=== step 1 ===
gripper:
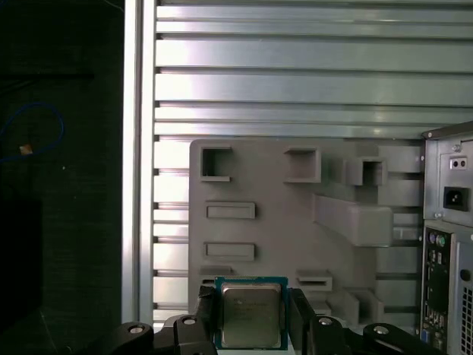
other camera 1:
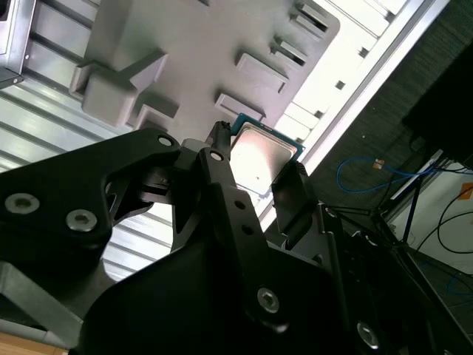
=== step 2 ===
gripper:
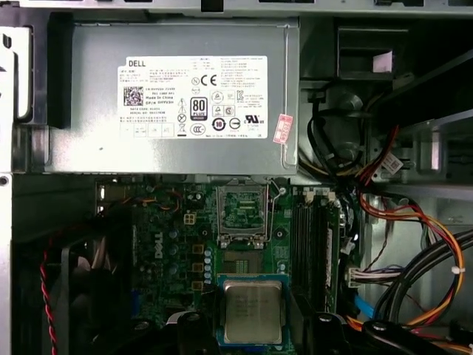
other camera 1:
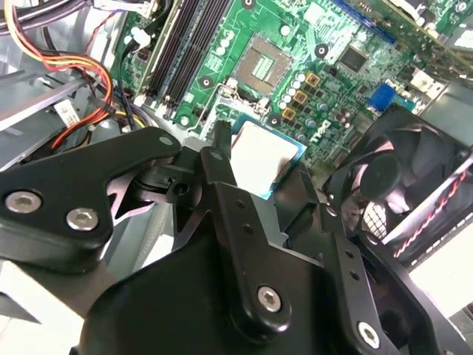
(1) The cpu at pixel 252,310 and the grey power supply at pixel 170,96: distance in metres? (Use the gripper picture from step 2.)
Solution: 0.118 meters
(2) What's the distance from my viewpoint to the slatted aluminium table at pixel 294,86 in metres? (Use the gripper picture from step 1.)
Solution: 0.353 meters
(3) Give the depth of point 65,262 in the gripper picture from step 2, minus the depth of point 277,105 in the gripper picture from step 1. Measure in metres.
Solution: -0.202 meters
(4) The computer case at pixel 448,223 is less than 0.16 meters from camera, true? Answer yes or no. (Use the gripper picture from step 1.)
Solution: no
